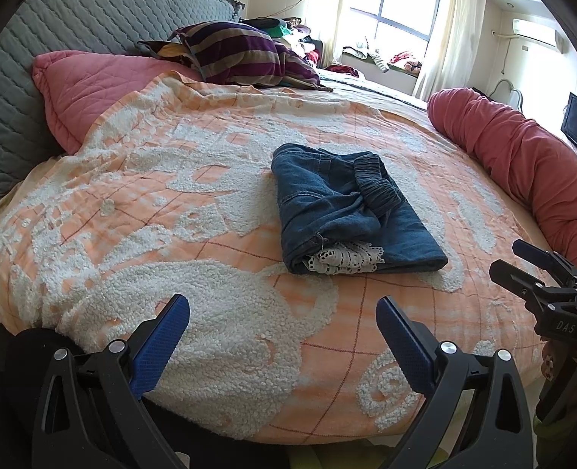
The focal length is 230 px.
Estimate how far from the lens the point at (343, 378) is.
14.9 cm
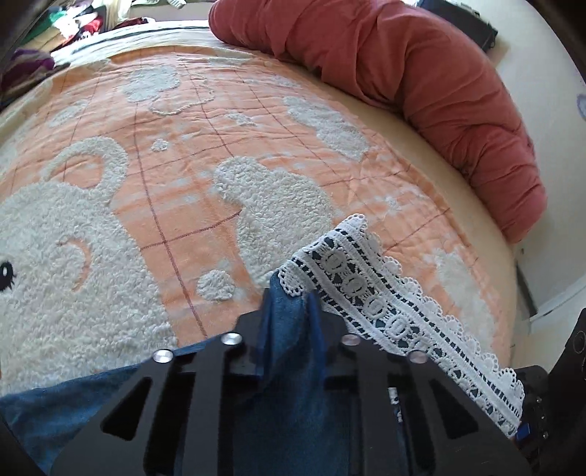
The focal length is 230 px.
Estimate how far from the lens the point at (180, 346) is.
9.5 cm
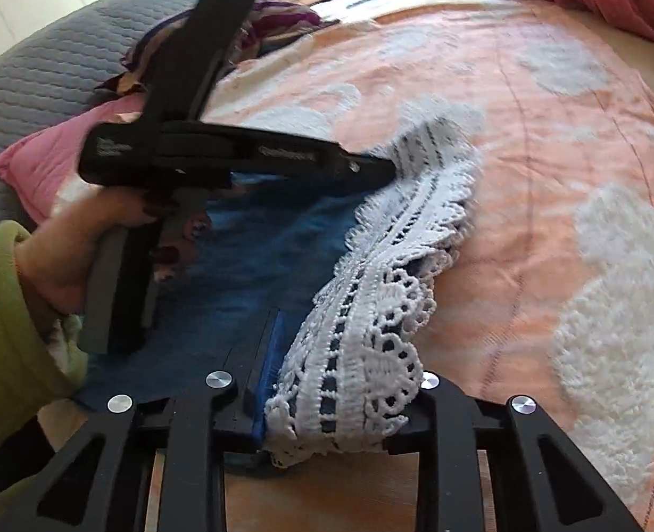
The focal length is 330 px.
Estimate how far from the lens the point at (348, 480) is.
9.8 cm
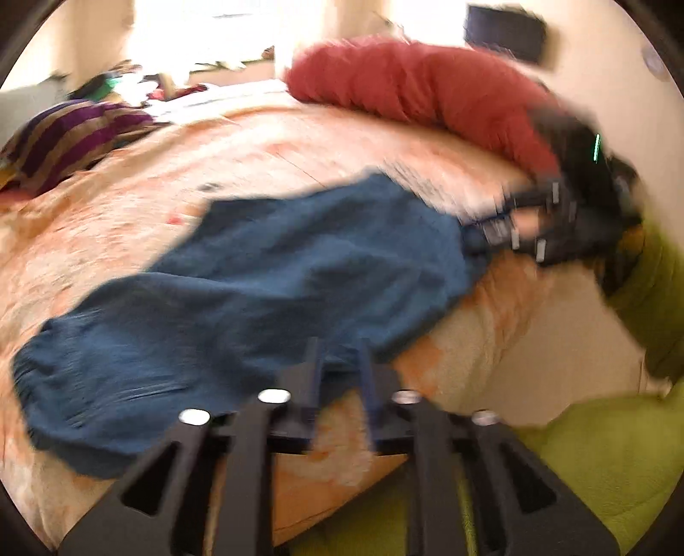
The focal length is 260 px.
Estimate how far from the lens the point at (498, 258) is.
25.1 cm
